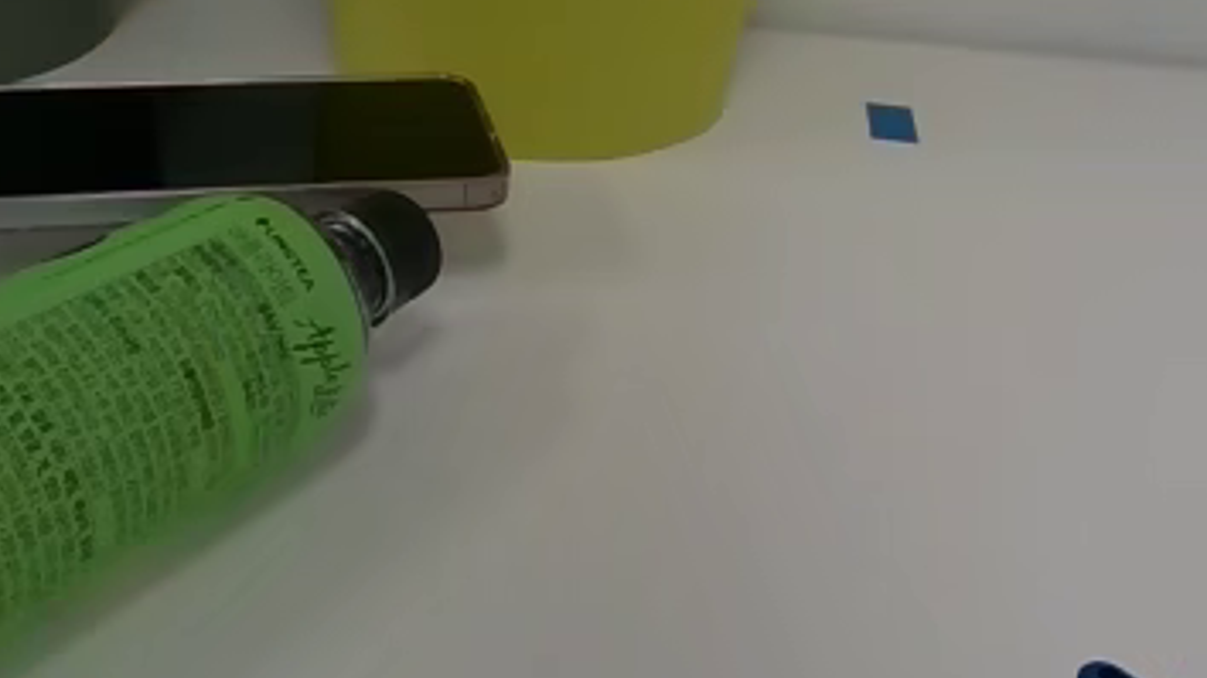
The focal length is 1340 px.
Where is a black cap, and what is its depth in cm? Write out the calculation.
Position in the image: (407, 240)
Edges: (378, 191), (423, 290)
Apparent span = sqrt((423 - 378)^2 + (290 - 191)^2) = 109 px
Real span: about 2.8 cm
Distance = focal length * real span / apparent span = 1340 * 2.8 / 109 = 34.4 cm
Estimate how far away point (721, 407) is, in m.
0.361
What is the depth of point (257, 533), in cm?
30.5
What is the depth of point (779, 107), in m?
0.548
